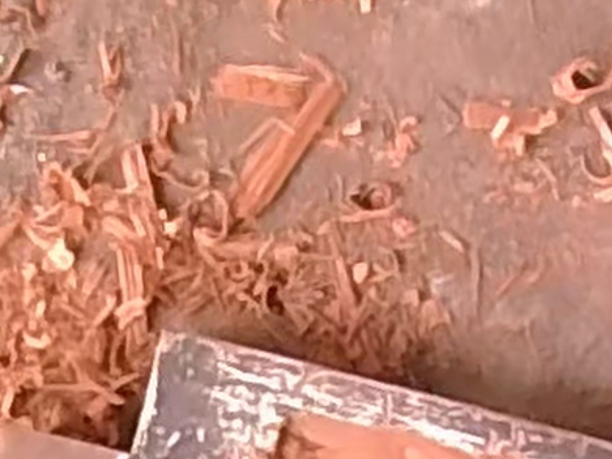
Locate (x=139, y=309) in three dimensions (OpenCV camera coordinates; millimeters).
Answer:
(-74, 36, 519)

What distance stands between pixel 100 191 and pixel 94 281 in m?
0.041

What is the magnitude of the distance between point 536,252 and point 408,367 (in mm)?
80

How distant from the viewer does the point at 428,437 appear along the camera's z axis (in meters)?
0.475

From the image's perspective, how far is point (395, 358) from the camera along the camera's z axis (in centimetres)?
53.5

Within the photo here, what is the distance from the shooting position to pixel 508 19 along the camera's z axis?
0.568 m

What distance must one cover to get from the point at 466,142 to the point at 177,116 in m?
0.133

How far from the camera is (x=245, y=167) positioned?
0.540 metres

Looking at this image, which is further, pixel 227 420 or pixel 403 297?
pixel 403 297

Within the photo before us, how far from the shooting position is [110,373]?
0.515 metres

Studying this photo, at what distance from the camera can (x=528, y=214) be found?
55.1 cm

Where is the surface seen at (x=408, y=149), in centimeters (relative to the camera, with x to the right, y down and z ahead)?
(4.7, -3.7, 54.9)

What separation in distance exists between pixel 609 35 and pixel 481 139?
8.2 cm

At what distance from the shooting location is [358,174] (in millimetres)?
546

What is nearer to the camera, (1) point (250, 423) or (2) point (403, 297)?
(1) point (250, 423)

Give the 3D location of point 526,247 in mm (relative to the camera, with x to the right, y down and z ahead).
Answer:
(101, 8, 548)

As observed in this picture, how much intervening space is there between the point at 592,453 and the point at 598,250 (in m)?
0.110

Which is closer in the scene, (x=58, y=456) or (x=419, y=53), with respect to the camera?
(x=58, y=456)

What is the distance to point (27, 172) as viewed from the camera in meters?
0.527

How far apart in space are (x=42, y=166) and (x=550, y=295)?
0.238m

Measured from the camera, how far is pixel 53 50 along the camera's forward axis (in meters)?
0.536
